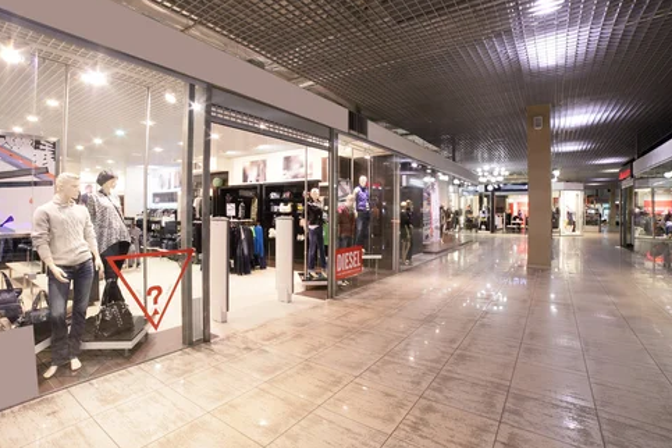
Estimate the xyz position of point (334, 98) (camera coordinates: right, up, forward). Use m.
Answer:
(-0.06, 2.57, 6.88)

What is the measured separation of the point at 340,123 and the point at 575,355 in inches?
162

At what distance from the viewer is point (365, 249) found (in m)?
7.13

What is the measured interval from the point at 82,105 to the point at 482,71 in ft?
20.1

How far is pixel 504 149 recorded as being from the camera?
13282 mm

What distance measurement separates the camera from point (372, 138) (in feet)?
21.0

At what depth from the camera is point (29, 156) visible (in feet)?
9.28

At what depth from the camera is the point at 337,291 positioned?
580cm

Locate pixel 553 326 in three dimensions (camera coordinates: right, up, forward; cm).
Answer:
(257, -122, 428)

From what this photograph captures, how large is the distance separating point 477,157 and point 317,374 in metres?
14.6

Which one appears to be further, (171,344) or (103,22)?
(171,344)

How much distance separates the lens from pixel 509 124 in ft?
31.0

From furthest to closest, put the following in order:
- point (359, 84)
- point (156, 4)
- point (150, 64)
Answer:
point (359, 84) > point (156, 4) > point (150, 64)

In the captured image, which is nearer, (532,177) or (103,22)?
(103,22)

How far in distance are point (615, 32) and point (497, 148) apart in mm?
8769

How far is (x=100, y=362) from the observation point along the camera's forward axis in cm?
290

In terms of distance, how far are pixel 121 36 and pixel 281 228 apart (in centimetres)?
329

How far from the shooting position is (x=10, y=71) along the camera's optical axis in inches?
130

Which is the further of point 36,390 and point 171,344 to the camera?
point 171,344

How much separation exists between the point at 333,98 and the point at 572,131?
810cm

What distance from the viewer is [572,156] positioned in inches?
609

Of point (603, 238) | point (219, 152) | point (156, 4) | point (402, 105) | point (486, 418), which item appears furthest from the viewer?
point (603, 238)

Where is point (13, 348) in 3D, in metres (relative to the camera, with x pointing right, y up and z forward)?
(-2.21, -0.85, 2.19)
